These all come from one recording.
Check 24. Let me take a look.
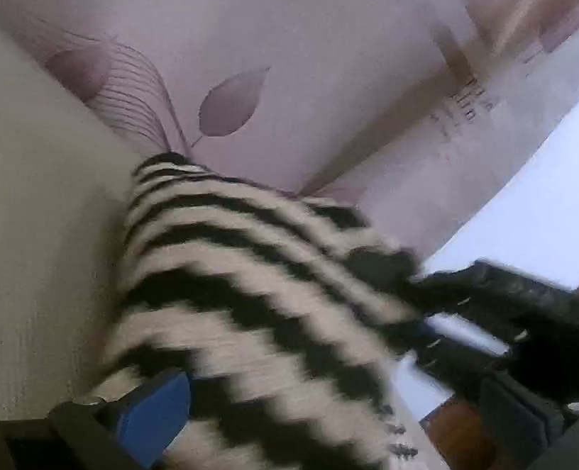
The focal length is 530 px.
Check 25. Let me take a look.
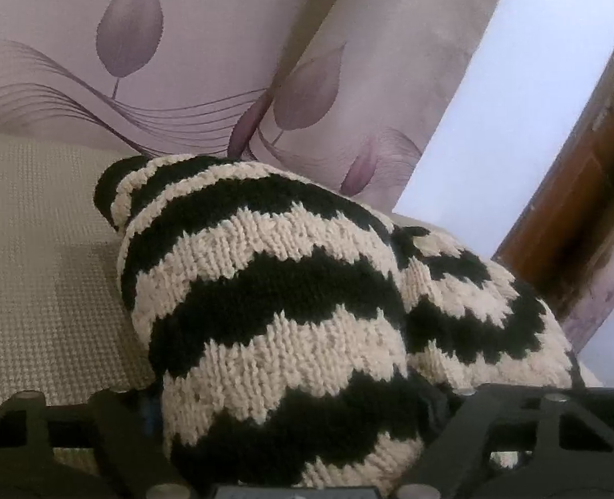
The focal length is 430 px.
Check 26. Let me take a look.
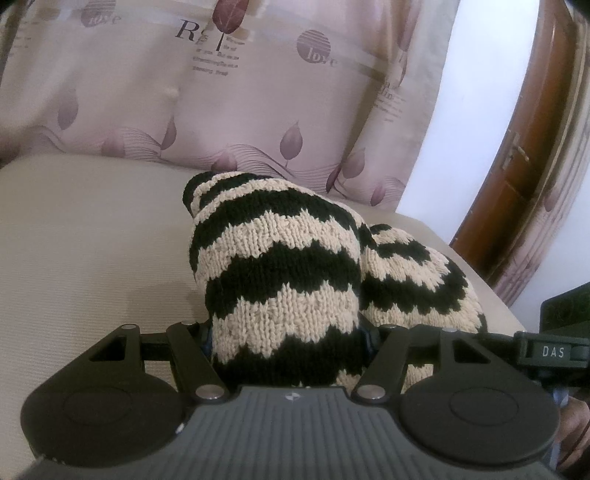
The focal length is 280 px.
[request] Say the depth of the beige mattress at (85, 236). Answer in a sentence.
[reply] The camera is 0.255 m from the beige mattress at (85, 236).
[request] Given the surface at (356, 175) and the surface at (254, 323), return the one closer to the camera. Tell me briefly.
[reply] The surface at (254, 323), I think.
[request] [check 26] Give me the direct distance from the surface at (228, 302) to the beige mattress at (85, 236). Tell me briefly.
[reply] approx 0.265 m
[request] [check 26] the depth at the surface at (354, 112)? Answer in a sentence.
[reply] It's about 0.588 m away.
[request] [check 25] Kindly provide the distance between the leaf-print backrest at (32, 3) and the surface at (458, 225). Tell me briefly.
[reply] roughly 0.680 m
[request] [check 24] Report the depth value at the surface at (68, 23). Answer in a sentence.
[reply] The depth is 0.408 m.
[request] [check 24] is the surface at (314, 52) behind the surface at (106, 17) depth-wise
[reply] Yes.
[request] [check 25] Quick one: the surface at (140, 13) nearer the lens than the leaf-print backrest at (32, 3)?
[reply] No.
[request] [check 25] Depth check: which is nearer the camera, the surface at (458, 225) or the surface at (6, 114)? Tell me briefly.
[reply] The surface at (6, 114).
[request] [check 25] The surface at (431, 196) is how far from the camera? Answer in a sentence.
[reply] It's roughly 0.624 m from the lens.
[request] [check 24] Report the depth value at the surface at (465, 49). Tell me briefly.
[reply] Somewhere near 0.586 m.
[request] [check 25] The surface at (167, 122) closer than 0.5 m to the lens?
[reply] Yes.
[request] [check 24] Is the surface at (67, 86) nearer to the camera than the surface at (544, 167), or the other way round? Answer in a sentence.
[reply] The surface at (67, 86) is the nearer one.
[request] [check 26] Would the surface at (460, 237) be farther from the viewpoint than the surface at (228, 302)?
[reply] Yes.
